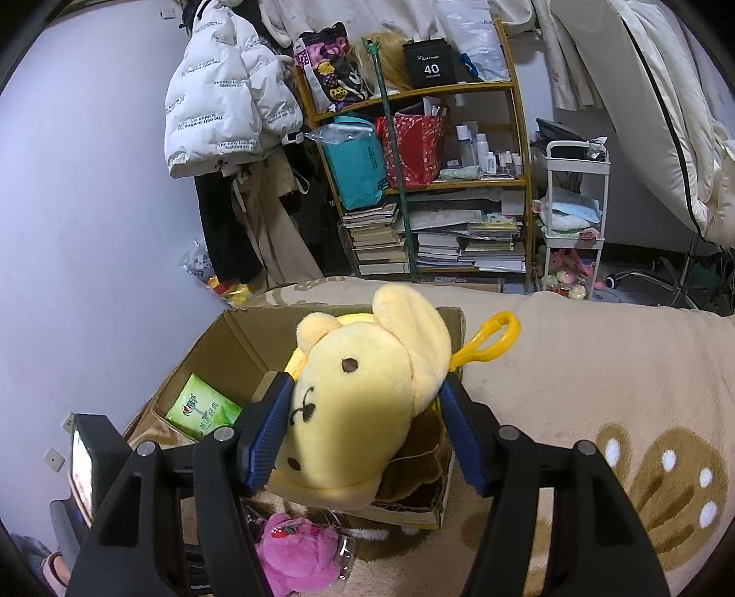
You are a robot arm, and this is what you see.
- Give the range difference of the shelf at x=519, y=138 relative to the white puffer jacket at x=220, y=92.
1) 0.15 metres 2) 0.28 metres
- 1)
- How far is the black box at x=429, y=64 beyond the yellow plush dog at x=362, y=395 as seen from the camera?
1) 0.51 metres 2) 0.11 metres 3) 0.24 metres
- 1)
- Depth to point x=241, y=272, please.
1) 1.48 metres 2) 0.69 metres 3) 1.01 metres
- 3)
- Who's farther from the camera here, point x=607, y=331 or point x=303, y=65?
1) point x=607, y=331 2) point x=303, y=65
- 2)
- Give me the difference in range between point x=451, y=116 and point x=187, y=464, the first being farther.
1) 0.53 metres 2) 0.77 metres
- 2)
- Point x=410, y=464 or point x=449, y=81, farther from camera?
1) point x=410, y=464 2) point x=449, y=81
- 2)
